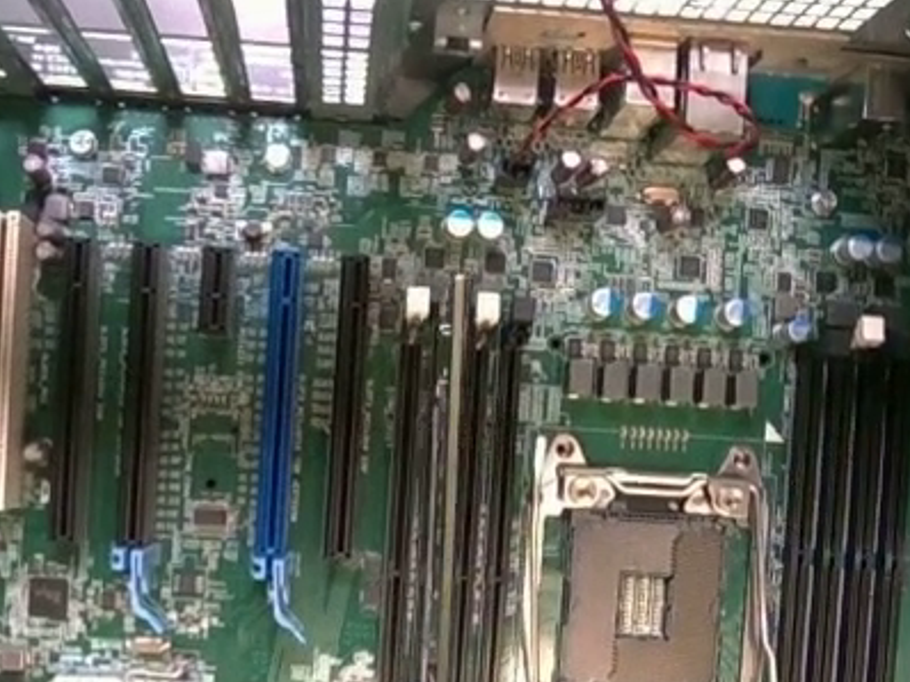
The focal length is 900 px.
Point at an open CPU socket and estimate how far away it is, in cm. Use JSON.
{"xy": [650, 591], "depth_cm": 28.0}
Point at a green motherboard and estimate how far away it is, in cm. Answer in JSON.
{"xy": [206, 561], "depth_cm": 27.5}
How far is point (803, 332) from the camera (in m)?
0.27
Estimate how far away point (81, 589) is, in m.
0.27
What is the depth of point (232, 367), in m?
0.27
